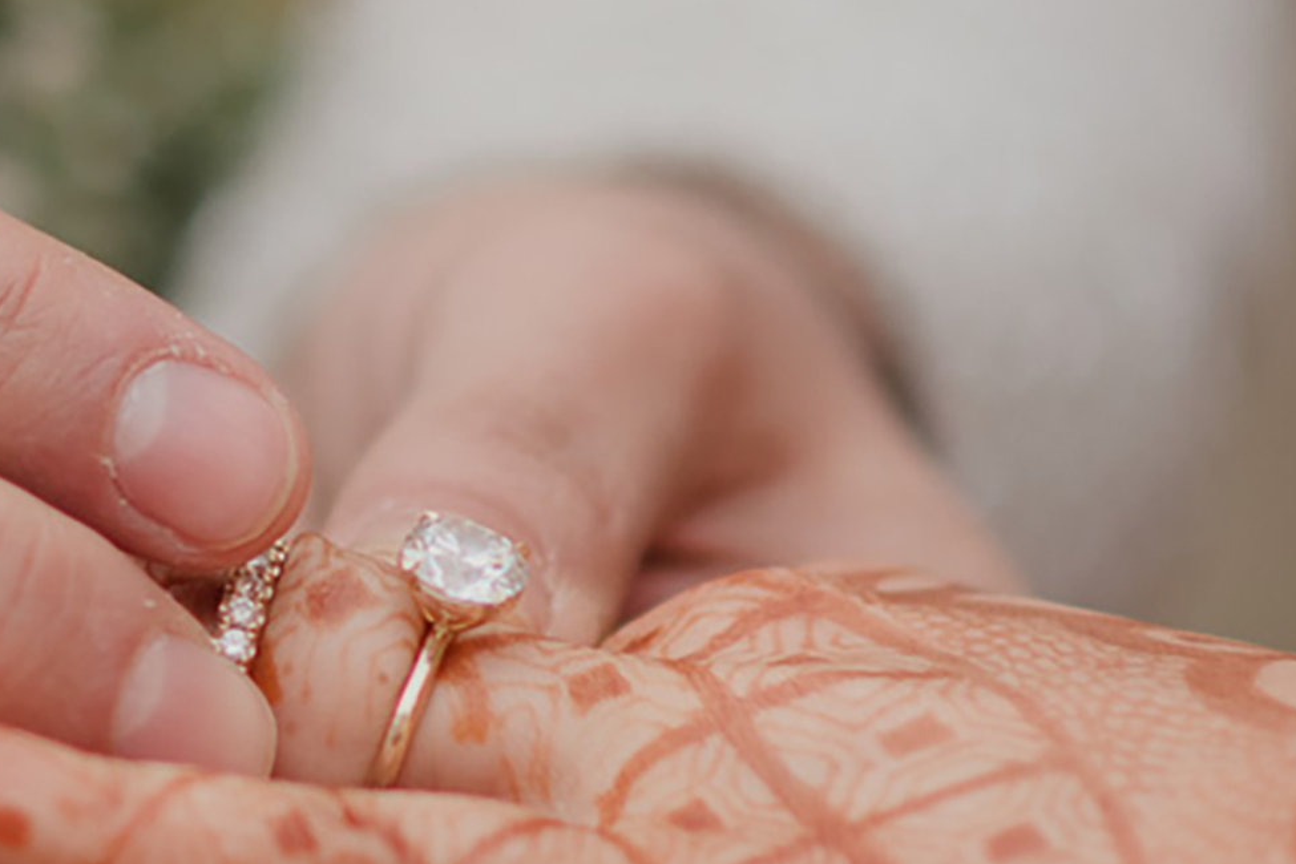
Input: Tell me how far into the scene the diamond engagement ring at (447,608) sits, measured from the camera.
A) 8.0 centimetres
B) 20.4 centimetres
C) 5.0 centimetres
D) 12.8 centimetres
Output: B
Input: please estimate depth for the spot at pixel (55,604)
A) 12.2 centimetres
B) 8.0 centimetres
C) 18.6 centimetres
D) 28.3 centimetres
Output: C
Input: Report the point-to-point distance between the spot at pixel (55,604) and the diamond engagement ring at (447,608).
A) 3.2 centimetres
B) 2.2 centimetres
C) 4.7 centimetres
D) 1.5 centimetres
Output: A
